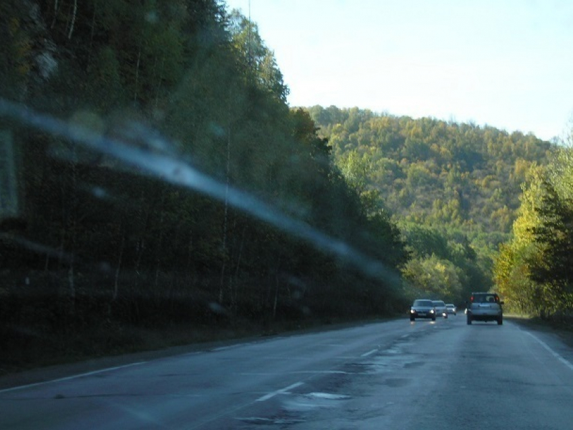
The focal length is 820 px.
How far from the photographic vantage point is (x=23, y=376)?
51.6 feet

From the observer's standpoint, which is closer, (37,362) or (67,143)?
(37,362)

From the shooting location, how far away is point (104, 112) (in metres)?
23.8

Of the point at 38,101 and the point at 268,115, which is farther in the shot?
the point at 268,115

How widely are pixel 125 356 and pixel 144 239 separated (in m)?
9.41

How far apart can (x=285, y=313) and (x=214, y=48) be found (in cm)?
1932

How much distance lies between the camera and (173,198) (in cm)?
2972

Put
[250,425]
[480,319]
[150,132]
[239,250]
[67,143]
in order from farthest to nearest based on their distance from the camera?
[480,319], [239,250], [150,132], [67,143], [250,425]

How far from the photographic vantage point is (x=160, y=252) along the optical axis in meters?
32.5

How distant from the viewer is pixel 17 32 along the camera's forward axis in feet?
55.5

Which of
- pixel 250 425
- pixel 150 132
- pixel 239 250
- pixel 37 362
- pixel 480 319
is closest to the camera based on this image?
pixel 250 425

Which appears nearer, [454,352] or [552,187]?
[454,352]

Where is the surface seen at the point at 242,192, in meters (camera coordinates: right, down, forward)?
(-2.14, -1.12, 39.94)

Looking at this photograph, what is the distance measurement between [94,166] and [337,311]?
48561mm

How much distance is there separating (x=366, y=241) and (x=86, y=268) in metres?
52.3

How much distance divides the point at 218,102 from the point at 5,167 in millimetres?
19223

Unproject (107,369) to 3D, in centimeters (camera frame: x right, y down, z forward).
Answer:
(-379, 328, 1731)

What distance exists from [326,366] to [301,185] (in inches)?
1442

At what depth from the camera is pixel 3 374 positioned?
1608 cm

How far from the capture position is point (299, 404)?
11.9m

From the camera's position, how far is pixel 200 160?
34.0 m

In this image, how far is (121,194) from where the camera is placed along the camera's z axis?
81.8 feet

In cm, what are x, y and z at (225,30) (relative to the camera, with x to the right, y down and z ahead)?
(-387, -1166, 5150)
